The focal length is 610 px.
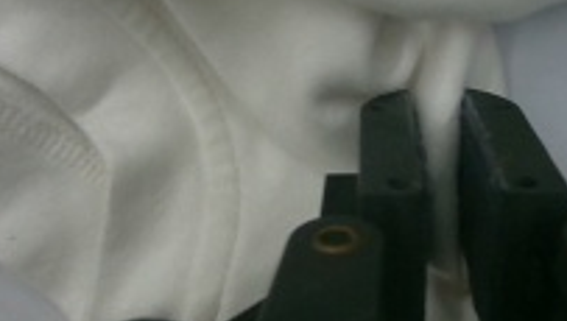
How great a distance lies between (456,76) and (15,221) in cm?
8.1

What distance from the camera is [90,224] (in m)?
0.114

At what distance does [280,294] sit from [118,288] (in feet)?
0.166

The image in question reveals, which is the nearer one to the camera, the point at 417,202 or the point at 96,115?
the point at 417,202

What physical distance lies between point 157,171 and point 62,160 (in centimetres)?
1.9

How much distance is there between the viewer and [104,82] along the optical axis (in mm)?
116

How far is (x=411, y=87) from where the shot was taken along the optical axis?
0.109m

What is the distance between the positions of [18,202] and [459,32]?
85 mm

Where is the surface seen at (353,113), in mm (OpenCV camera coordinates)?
(13, -9, 108)

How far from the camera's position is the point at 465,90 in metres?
0.102

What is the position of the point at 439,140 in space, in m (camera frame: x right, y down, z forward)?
(0.026, -0.003, 0.100)

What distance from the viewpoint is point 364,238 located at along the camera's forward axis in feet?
0.235

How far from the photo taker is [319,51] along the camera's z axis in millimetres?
107

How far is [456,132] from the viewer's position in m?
0.100

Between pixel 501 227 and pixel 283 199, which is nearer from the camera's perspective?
pixel 501 227

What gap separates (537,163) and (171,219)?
0.204ft

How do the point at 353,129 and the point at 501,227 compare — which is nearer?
the point at 501,227

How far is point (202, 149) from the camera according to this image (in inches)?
4.45

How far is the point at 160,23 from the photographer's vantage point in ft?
0.391

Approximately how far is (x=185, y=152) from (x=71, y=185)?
0.021 m

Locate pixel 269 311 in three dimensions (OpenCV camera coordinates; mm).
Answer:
(-1, 15, 63)
